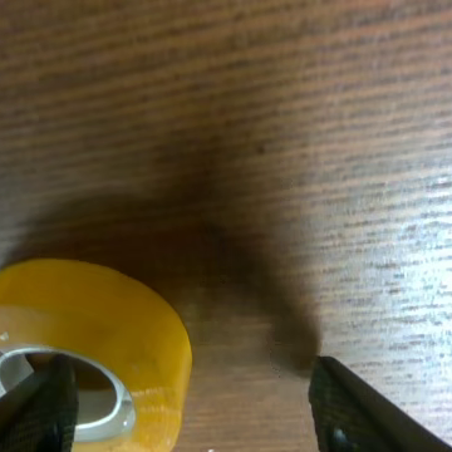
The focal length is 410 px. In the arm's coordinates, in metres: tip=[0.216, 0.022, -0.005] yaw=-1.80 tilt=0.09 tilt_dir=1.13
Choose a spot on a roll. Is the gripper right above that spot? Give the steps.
Roll: at (55, 306)
Spot straight below the gripper: (195, 374)
Error right in the picture ≈ -0.026 m
Error up in the picture ≈ 0.024 m
Picture right, in the arm's axes = (cos(yaw), sin(yaw)) = (cos(-1.80), sin(-1.80)) = (-0.227, -0.974)
Picture up, in the arm's axes = (-sin(yaw), cos(yaw)) = (0.974, -0.227)
Move = error right × picture right + error up × picture up = -0.026 × (-0.227, -0.974) + 0.024 × (0.974, -0.227) = (0.029, 0.020) m
Goal = tip + move = (0.216, 0.022) + (0.029, 0.020) = (0.245, 0.042) m
Length of the move = √(0.029² + 0.020²) = 0.035 m
Lined up (within 0.02 m)? 0.035 ≥ 0.02, so no
